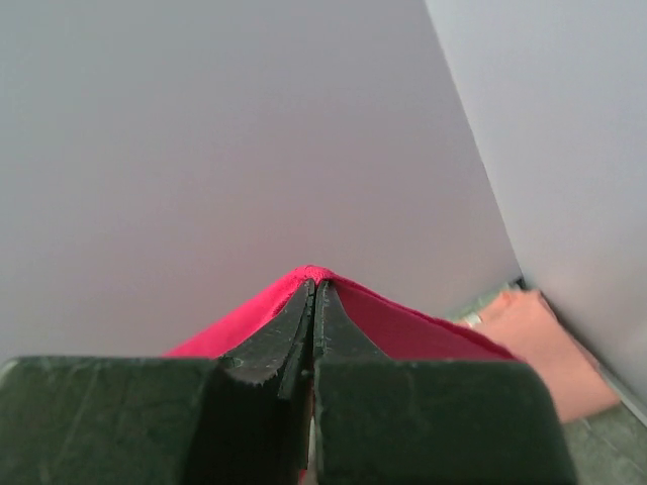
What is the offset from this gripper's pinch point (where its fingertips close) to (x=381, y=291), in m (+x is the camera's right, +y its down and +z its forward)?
(0.103, 0.082, 0.631)

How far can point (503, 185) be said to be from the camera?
0.648m

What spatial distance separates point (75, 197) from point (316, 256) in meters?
0.388

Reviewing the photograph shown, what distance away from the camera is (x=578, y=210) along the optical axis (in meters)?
0.465

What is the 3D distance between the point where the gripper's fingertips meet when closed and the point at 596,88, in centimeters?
33.0

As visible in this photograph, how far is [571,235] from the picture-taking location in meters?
0.517

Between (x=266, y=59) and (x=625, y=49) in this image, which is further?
(x=266, y=59)

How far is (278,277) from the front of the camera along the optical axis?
2.361 ft

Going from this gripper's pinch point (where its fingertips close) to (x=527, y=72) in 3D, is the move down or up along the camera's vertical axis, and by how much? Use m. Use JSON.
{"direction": "up", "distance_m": 0.197}

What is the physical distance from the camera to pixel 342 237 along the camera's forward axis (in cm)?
70.3

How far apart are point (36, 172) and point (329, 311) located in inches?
24.57

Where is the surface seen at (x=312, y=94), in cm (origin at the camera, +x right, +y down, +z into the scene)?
(-2.7, -21.2, 57.5)

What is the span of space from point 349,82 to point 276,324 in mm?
540

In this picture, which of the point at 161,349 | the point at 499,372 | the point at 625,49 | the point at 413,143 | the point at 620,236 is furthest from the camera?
the point at 161,349

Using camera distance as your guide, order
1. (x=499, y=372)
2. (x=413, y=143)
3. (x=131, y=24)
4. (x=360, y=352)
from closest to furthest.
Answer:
(x=499, y=372), (x=360, y=352), (x=131, y=24), (x=413, y=143)

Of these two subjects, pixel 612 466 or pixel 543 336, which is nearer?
pixel 612 466

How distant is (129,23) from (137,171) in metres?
0.195

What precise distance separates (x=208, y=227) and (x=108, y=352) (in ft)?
1.072

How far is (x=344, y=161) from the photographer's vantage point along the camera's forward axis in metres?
0.634

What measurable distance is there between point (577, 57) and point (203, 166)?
0.482 metres

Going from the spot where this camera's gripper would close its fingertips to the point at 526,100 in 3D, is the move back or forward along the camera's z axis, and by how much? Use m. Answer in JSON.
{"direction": "forward", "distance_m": 0.299}

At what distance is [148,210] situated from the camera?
616 mm

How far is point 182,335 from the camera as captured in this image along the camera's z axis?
2.450ft

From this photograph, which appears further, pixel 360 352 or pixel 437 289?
pixel 437 289

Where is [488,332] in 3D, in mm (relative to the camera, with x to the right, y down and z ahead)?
(292, 172, 736)

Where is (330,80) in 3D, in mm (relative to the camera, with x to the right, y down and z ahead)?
(-2, -230, 570)

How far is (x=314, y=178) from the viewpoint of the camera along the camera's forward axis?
0.640m
